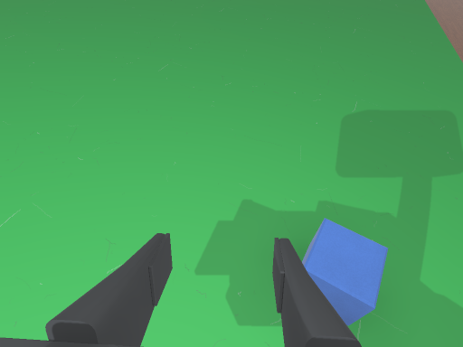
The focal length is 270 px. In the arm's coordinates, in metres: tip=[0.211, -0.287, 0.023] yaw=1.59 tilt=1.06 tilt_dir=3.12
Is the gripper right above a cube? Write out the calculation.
Cube: at (345, 269)
Where the gripper would land if it went straight down: (219, 298)
Error right in the image ≈ 0.064 m
Error up in the image ≈ 0.008 m
Image right, in the arm's axes = (cos(yaw), sin(yaw)) = (cos(1.59), sin(1.59)) = (-0.019, 1.000)
Image up, in the arm's axes = (-sin(yaw), cos(yaw)) = (-1.000, -0.019)
Move = error right × image right + error up × image up = 0.064 × (-0.019, 1.000) + 0.008 × (-1.000, -0.019) = (-0.009, 0.064) m
Target = tip + move = (0.211, -0.287) + (-0.009, 0.064) = (0.202, -0.223) m
Distance to move = √((-0.009)² + 0.064²) = 0.065 m
Lined up (within 0.02 m)? 0.065 ≥ 0.02, so no
